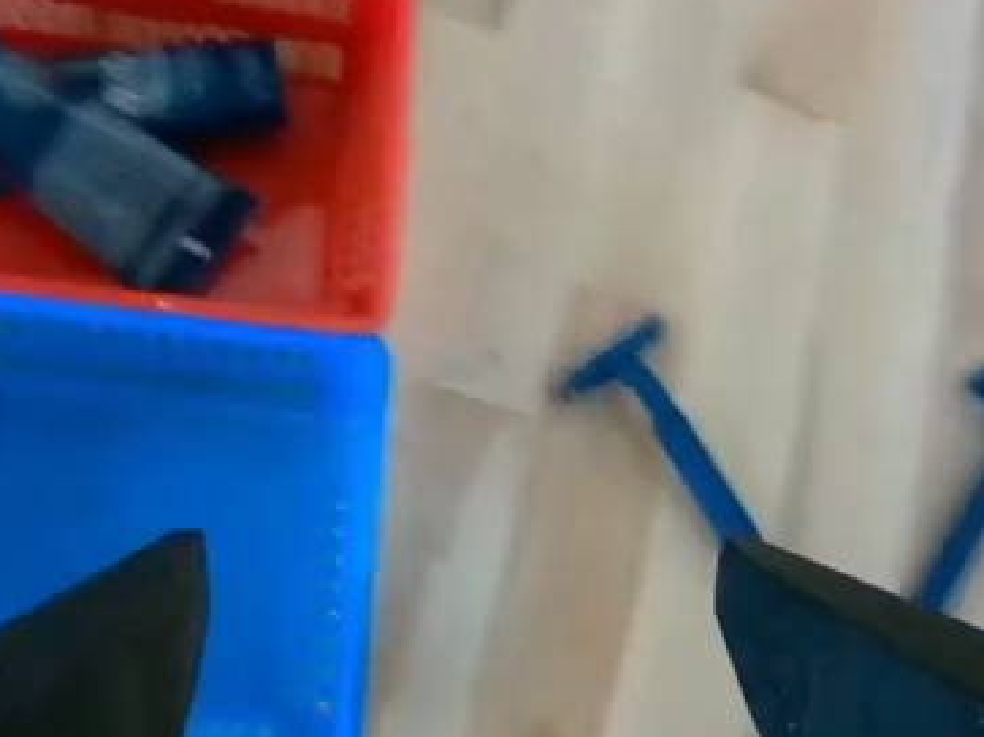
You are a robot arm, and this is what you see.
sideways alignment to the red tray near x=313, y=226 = Left 3 cm
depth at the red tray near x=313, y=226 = 28 cm
